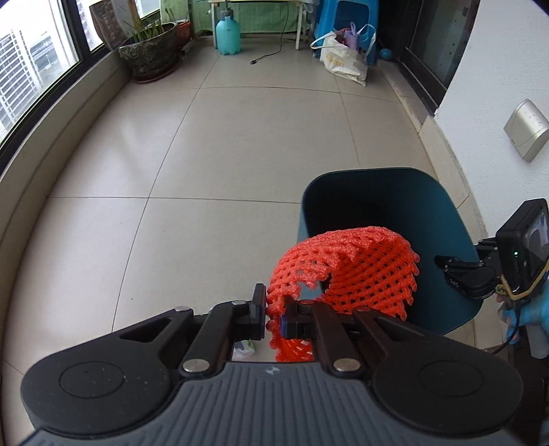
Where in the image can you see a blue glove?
(529,314)

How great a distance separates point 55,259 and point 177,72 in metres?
1.00

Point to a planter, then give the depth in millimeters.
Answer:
(150,51), 848 millimeters

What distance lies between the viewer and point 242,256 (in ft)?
1.79

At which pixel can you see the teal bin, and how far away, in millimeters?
[387, 191], 336 millimeters

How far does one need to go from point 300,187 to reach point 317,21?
1.06 meters

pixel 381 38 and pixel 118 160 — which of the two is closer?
pixel 118 160

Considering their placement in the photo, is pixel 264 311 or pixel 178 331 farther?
pixel 264 311

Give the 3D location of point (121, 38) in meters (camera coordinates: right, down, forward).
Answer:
(-0.786, -0.989, 0.866)

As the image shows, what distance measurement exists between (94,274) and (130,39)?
1.20 m

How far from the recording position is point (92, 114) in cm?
81.7

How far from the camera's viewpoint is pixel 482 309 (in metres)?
0.43

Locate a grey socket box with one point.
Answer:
[527, 128]

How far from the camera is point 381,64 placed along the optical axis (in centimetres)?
106.4

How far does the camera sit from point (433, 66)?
33.24 inches

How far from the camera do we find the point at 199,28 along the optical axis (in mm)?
1122

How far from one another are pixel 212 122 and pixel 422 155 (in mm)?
719

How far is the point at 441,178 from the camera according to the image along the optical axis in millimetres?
662

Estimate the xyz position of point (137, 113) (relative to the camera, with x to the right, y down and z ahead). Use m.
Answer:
(-0.538, -0.462, 0.838)

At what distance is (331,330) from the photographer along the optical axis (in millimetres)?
79

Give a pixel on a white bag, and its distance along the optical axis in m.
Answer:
(343, 63), 0.914 m

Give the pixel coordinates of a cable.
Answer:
(270, 53)

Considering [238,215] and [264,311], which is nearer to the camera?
[264,311]
